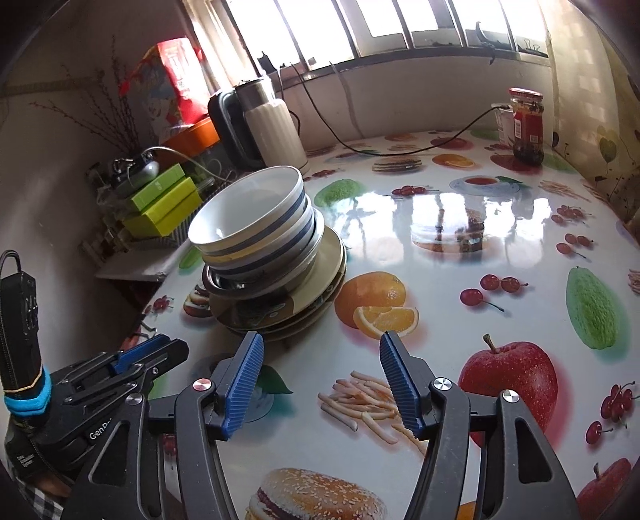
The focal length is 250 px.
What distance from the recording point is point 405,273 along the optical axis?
0.224 metres

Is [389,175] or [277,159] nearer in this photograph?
[389,175]

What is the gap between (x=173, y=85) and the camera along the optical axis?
431 millimetres

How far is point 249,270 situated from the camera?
0.594 ft

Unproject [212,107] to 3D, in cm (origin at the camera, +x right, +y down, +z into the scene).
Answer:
(-18.5, -28.3, 32.5)

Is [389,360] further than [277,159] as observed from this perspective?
No

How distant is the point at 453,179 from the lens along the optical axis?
31.2cm

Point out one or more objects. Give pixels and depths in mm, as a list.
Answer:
- round desk [460,256]: 213 mm

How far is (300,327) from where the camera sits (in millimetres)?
202

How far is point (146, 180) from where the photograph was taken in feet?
1.515

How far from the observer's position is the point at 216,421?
6.3cm

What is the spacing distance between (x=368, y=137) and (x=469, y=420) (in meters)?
0.674

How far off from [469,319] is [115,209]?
1033mm

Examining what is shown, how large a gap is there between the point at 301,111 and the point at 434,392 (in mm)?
709

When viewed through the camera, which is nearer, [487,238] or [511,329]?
[511,329]

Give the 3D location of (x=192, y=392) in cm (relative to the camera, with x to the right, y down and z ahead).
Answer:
(-4.4, 4.2, 6.9)

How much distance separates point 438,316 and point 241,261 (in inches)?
6.30

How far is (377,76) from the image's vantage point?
0.452 meters
